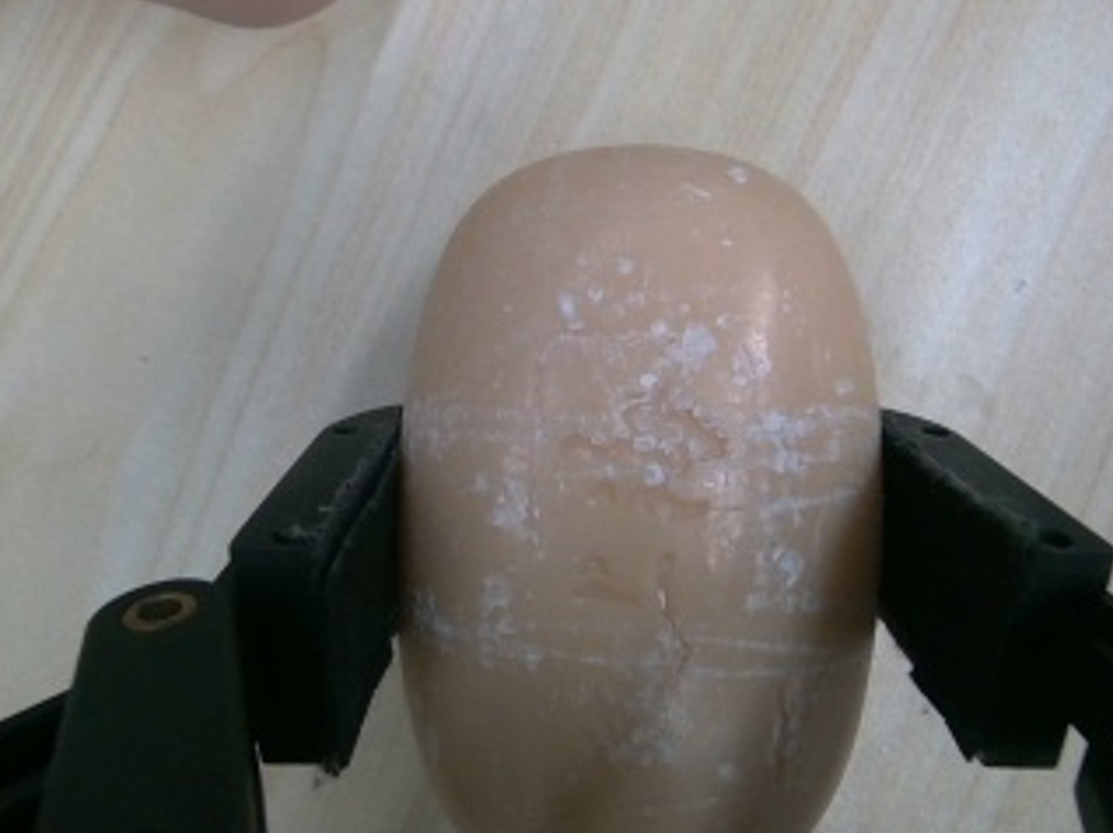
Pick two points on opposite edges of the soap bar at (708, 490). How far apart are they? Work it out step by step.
Real size ≈ 5.2 cm
Endpoints: (404, 490), (876, 490)
Size in pixels = 876 - 404 = 472 px
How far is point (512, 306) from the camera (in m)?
0.080
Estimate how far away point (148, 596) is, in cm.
6.8
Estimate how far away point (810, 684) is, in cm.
7.7
